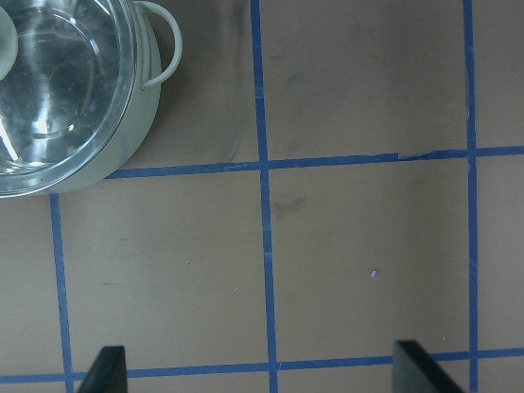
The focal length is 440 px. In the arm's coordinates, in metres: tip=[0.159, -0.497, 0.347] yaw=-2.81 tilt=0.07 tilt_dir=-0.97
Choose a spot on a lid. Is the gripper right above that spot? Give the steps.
Lid: at (54, 71)
Going straight down, the gripper lands at: (241, 233)
Error right in the picture: about -0.160 m
Error up in the picture: about 0.159 m
Picture right, in the arm's axes = (cos(yaw), sin(yaw)) = (cos(-2.81), sin(-2.81)) = (-0.946, -0.326)
Picture up, in the arm's axes = (-sin(yaw), cos(yaw)) = (0.326, -0.946)
Move = error right * picture right + error up * picture up = -0.160 * (-0.946, -0.326) + 0.159 * (0.326, -0.946) = (0.203, -0.098) m
Goal = tip + move = (0.159, -0.497) + (0.203, -0.098) = (0.362, -0.595) m
Distance to move = sqrt(0.203^2 + (-0.098)^2) = 0.225 m
Lined up (within 0.02 m)? 0.225 >= 0.02, so no
